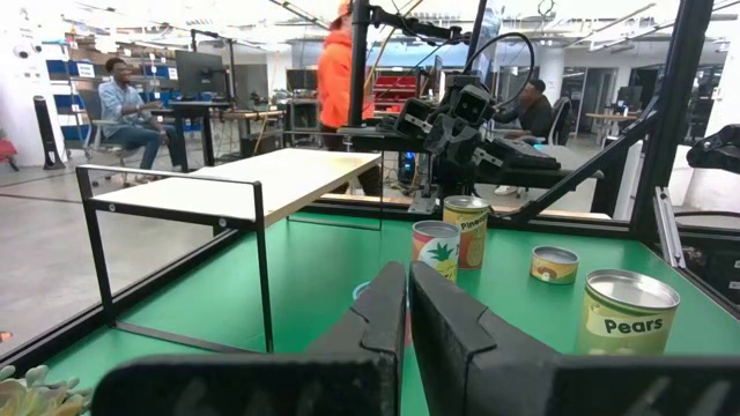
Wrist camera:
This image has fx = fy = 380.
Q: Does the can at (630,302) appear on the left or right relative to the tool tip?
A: Right for the can at (630,302).
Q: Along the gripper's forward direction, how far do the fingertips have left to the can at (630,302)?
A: About 0.170 m, forward only.
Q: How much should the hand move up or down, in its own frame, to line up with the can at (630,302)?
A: Shift 0.122 m down.
